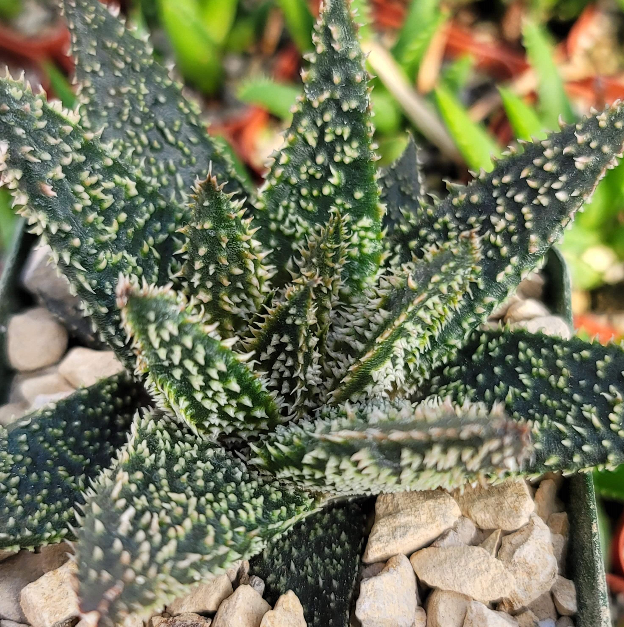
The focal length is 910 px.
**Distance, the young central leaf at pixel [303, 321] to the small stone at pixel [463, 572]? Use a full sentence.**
In the real scene, the young central leaf at pixel [303, 321] and the small stone at pixel [463, 572] are separated by 4 centimeters, point to point.

